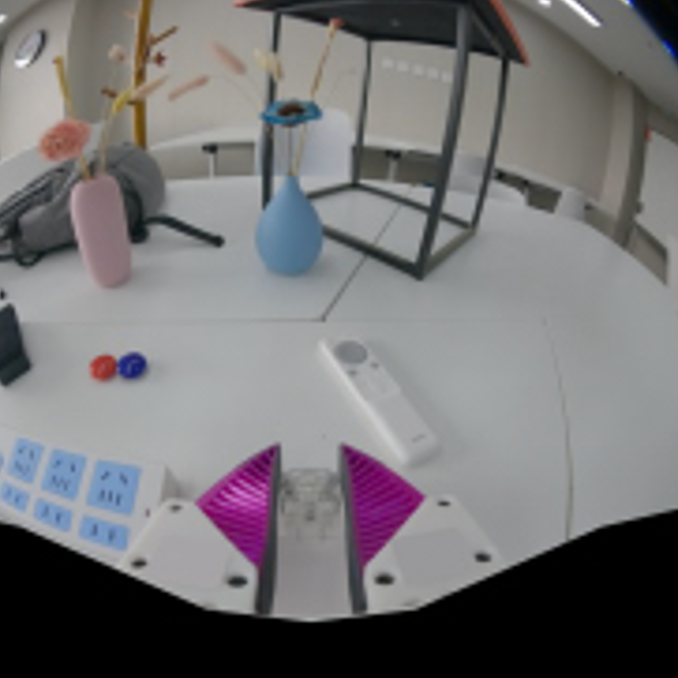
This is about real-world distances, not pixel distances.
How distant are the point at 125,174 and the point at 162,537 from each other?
0.590m

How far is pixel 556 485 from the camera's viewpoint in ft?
0.738

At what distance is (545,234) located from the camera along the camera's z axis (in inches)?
32.38

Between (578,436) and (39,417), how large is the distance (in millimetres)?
548

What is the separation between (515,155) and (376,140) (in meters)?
1.544

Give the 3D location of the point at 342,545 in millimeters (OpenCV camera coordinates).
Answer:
(5, 137, 186)

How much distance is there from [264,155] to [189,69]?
2.234 m

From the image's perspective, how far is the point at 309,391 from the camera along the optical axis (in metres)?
0.287

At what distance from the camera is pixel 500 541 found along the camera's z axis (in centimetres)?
18.9

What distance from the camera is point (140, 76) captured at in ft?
2.084

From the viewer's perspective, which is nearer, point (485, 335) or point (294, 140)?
point (485, 335)

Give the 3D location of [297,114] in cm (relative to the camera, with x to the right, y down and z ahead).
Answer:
(-4.1, -24.9, 30.0)

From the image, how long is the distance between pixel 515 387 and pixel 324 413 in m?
0.211

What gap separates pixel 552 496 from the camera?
216 millimetres

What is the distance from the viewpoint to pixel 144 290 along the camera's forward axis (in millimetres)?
375

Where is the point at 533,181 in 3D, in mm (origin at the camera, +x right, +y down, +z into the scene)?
(1633, -1249, 2092)

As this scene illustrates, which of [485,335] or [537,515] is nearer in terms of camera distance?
[537,515]

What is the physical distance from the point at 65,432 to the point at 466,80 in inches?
22.46

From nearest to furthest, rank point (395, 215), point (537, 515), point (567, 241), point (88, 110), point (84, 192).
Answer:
point (537, 515) < point (84, 192) < point (395, 215) < point (567, 241) < point (88, 110)

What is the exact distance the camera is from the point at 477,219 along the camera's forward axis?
2.176ft

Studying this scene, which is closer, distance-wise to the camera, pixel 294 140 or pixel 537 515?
pixel 537 515

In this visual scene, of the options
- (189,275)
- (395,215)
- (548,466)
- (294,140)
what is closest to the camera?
(548,466)

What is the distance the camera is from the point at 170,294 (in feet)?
1.230
